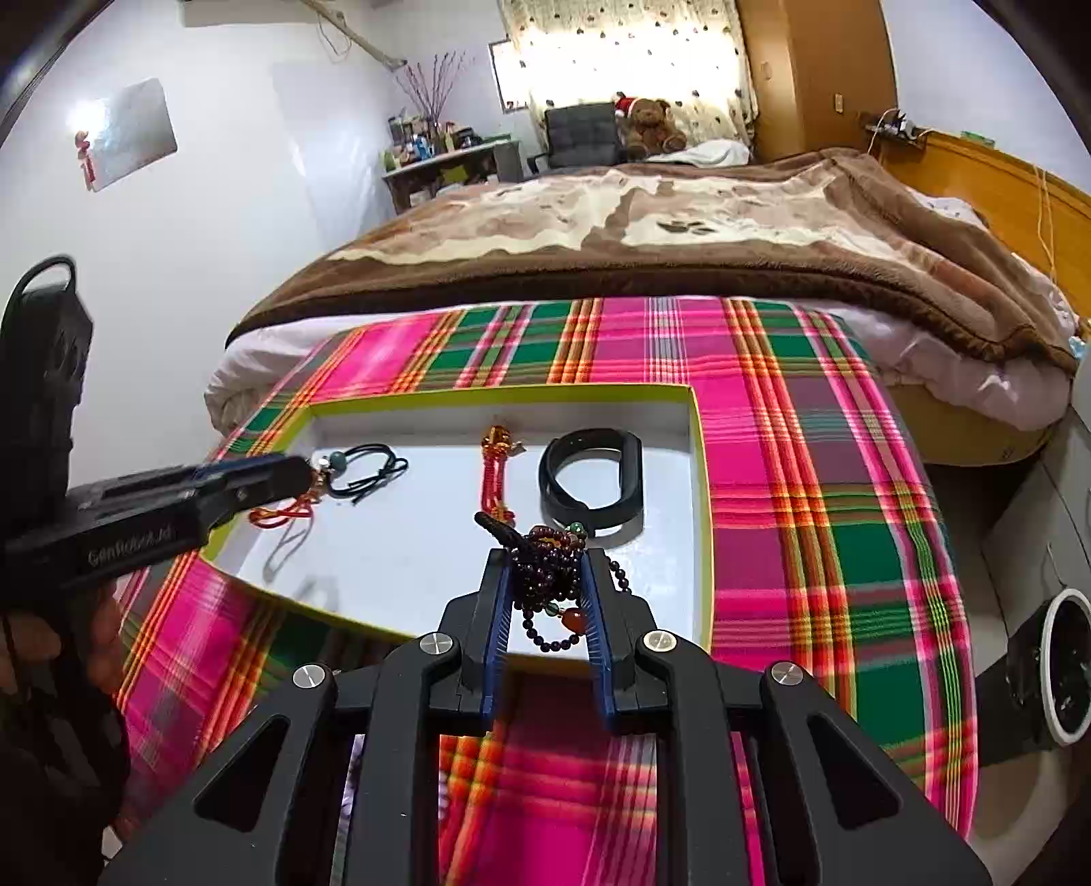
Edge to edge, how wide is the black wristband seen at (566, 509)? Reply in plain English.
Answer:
I'd put it at 51 mm.
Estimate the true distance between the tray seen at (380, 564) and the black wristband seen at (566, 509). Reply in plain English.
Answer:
roughly 104 mm
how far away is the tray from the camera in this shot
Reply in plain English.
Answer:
The camera is 208 mm from the tray.
